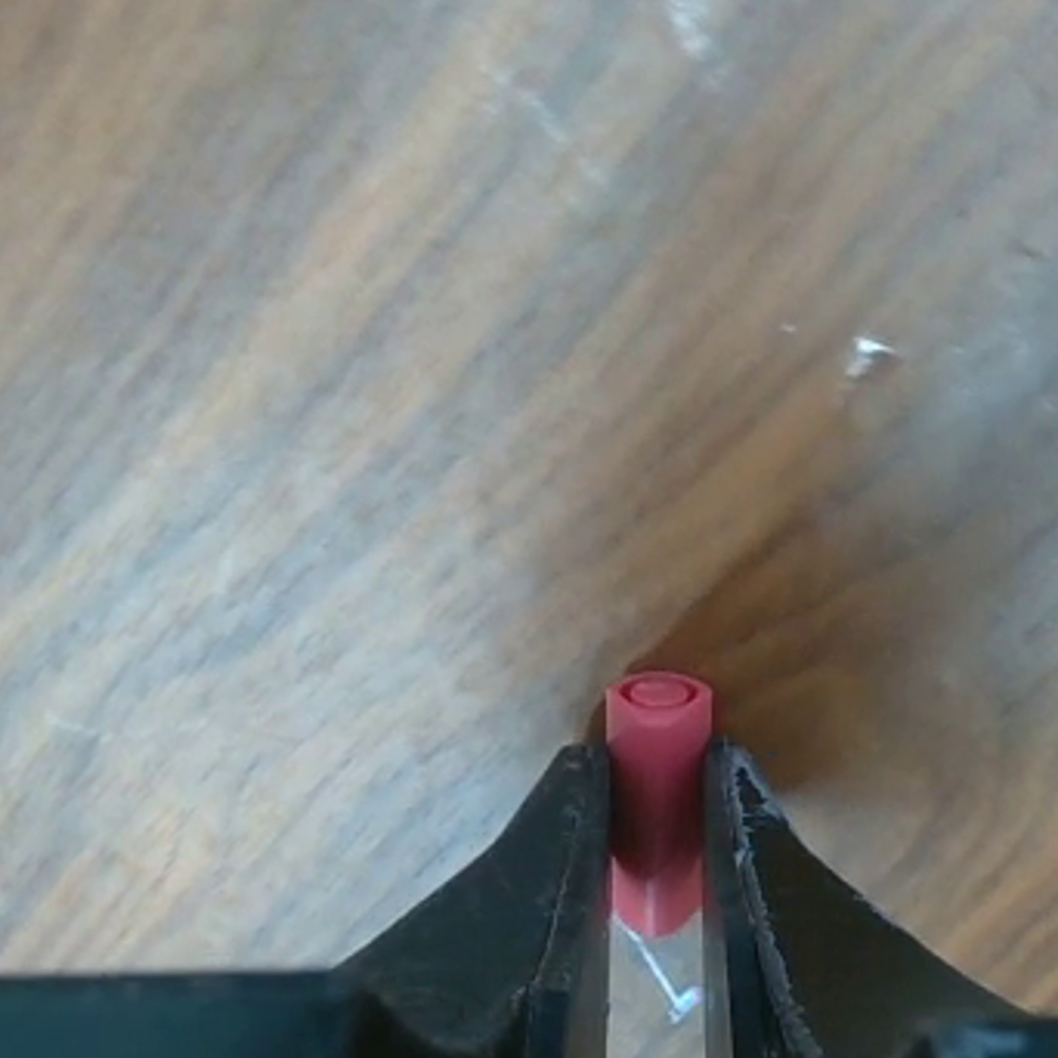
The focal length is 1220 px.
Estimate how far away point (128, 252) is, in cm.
13.3
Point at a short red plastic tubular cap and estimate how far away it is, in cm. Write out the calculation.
Location: (660, 709)
Endpoints: (660, 672), (660, 935)
Span in the image = 935 - 672 = 263 px
Physical span ≈ 3.2 cm
Distance from the camera = focal length · physical span / span in the image = 1220 · 3.2 / 263 = 14.8 cm
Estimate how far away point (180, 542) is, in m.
0.145
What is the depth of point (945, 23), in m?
0.119
